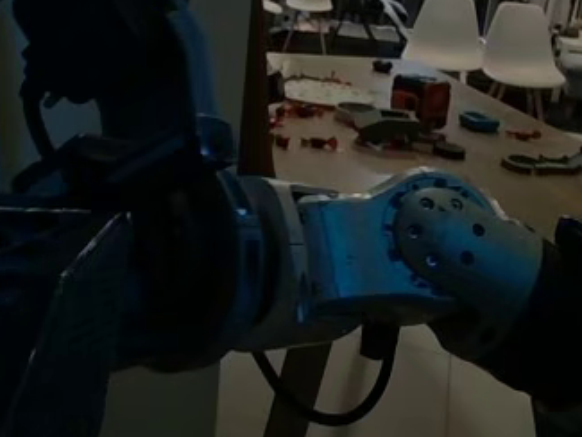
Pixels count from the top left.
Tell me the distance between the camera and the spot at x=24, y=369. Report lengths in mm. 70
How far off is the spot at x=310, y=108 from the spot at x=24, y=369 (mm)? 1038
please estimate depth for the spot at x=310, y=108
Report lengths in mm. 1090
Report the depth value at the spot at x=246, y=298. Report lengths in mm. 226
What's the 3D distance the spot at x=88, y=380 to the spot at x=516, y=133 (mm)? 1086
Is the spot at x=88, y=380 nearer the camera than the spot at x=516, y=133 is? yes
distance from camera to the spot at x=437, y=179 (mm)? 279
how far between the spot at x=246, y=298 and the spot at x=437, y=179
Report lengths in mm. 98
